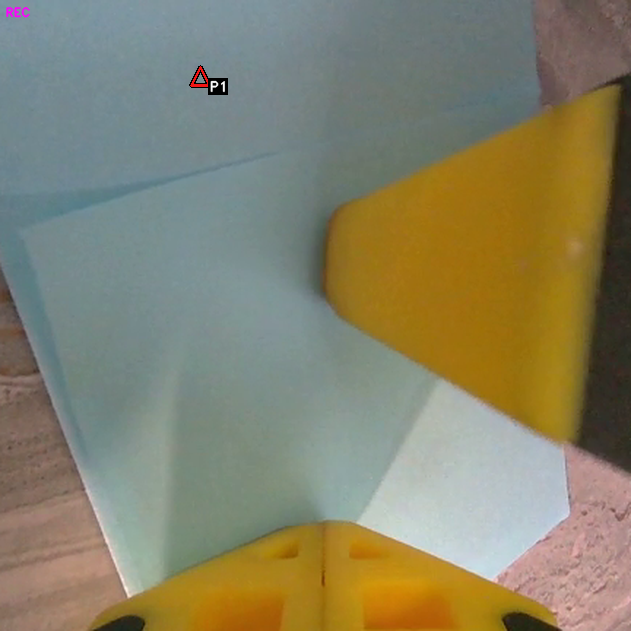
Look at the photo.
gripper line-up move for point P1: 1.5 centimeters left, 7.1 centimeters up
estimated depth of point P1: 7.1 centimeters
